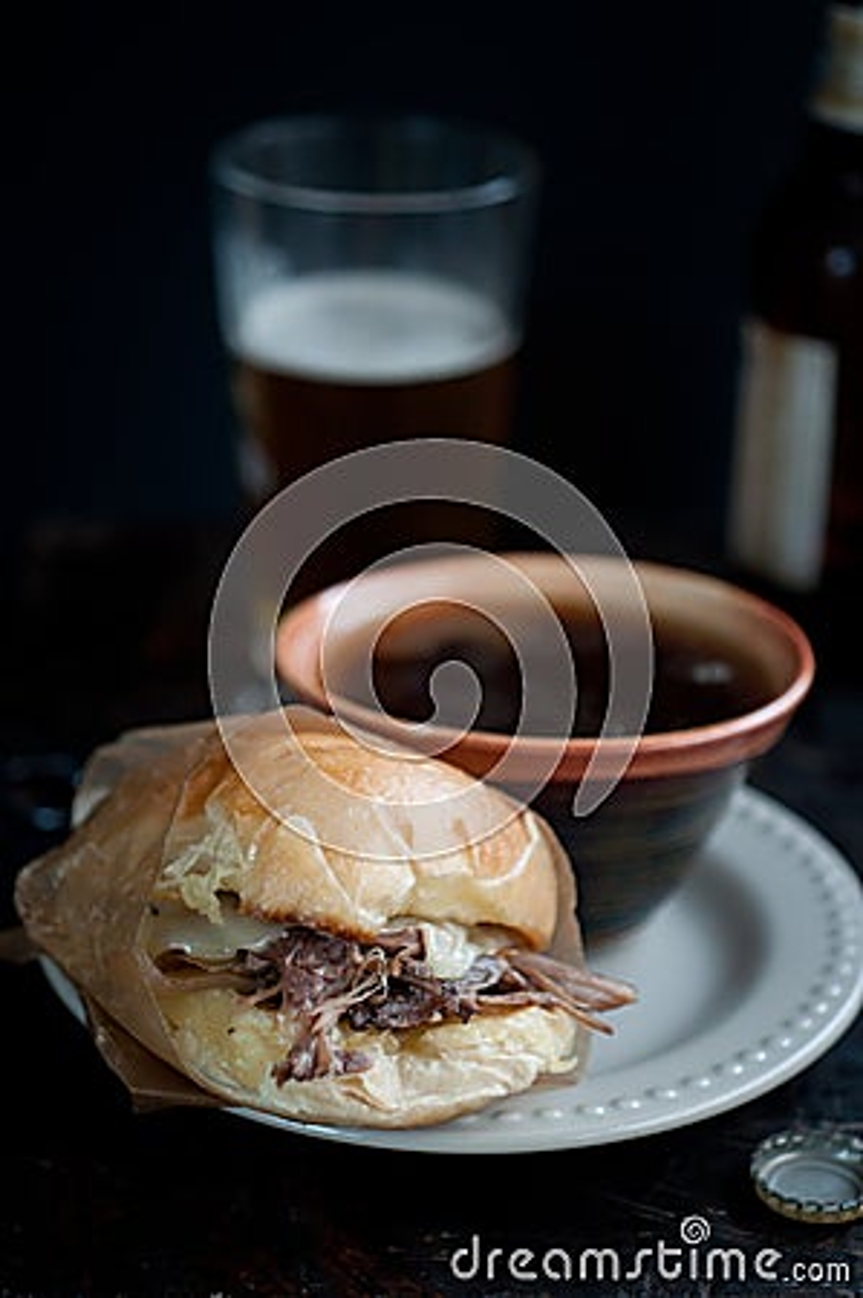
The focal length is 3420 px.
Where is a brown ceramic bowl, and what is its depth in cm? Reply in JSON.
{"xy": [564, 696], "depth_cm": 75.4}
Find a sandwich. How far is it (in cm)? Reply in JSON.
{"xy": [321, 921], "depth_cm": 66.7}
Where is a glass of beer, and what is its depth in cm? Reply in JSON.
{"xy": [373, 304], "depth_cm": 92.8}
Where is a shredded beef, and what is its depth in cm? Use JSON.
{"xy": [385, 990], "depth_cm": 67.5}
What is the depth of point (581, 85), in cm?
102.2
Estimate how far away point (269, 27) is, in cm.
101.0
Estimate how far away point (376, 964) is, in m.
0.674
